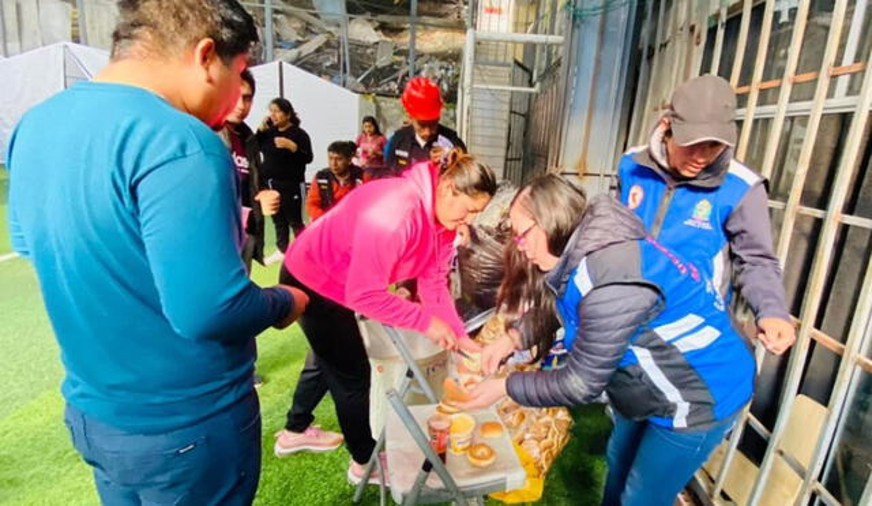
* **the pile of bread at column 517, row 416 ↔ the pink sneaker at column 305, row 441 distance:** 82.3 cm.
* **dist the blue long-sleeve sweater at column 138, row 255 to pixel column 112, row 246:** 4.3 cm.
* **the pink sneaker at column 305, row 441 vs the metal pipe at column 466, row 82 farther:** The metal pipe.
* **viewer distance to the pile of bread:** 201.7 cm.
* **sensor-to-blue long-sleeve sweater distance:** 96.3 cm.
